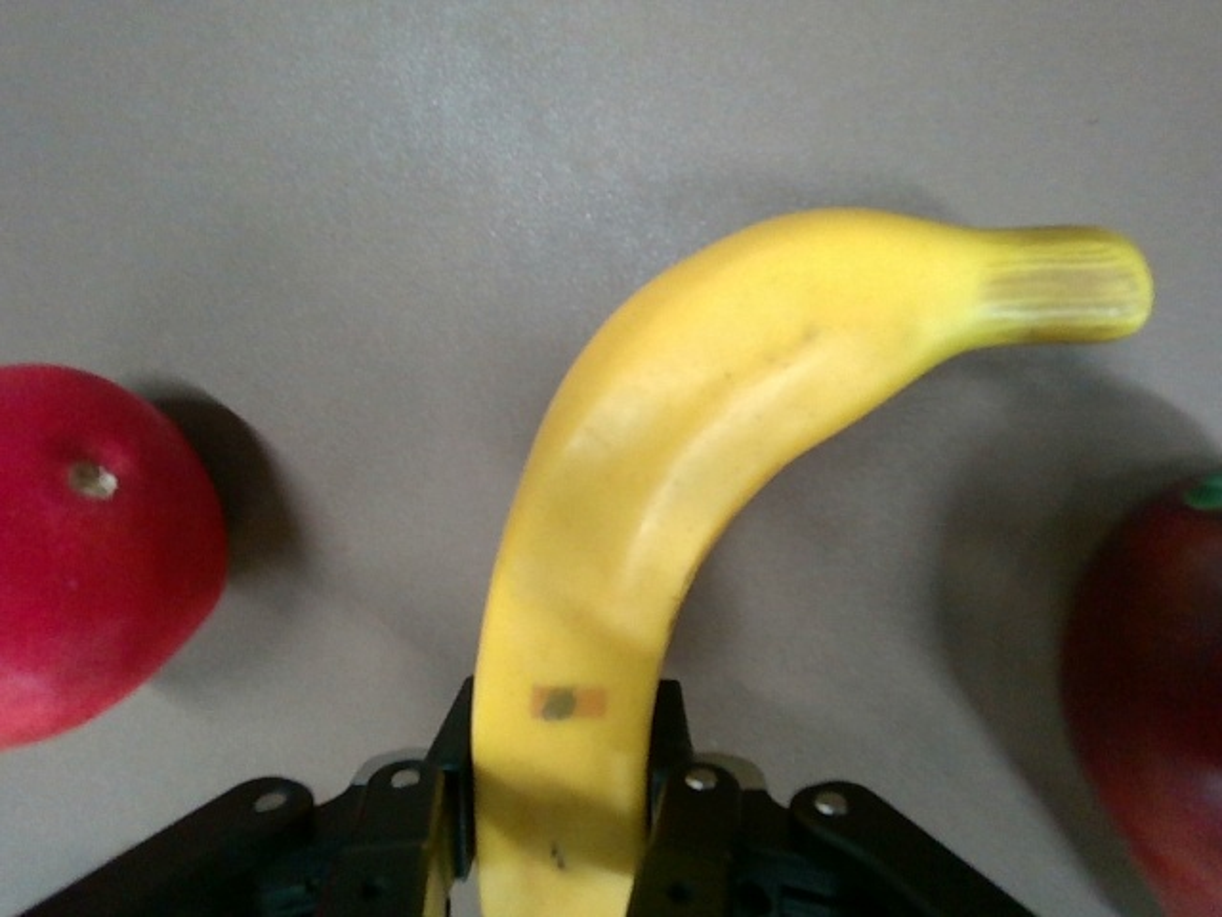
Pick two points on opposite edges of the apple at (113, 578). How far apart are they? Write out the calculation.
True size ≈ 6.5 cm
Opposite edges: (113, 383), (113, 703)
Apparent size = 703 - 383 = 320 px
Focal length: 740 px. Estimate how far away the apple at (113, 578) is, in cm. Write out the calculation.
Depth = focal length * true size / apparent size = 740 * 6.5 / 320 = 15.0 cm
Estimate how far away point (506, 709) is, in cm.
12.1
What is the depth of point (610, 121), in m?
0.153
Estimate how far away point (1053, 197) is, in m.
0.142
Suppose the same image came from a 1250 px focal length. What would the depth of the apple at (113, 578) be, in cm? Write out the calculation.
Depth = focal length * true size / apparent size = 1250 * 6.5 / 320 = 25.4 cm
